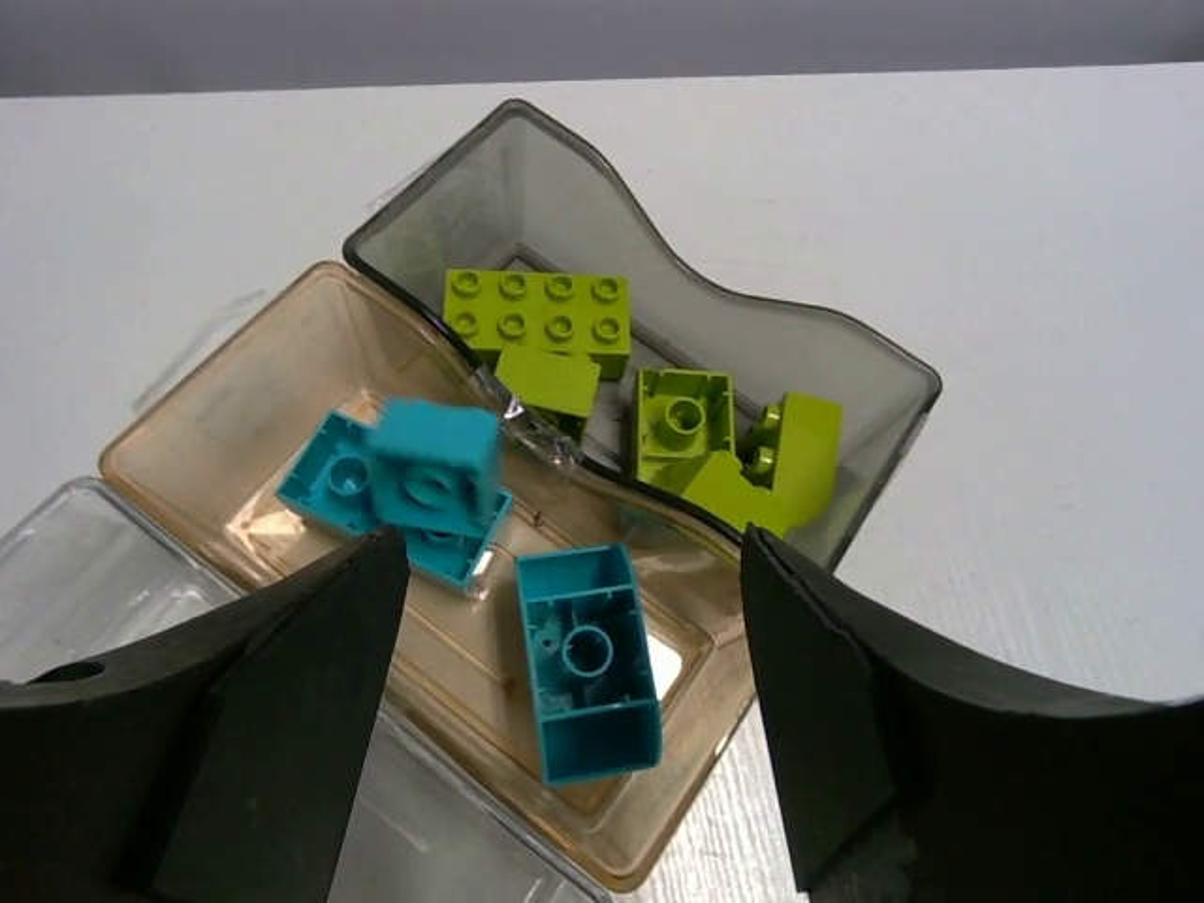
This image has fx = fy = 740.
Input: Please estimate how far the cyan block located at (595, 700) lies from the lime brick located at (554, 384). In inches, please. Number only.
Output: 3.7
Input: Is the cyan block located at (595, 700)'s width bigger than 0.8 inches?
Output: yes
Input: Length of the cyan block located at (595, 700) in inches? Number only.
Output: 2.4
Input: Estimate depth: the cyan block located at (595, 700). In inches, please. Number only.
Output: 7.5
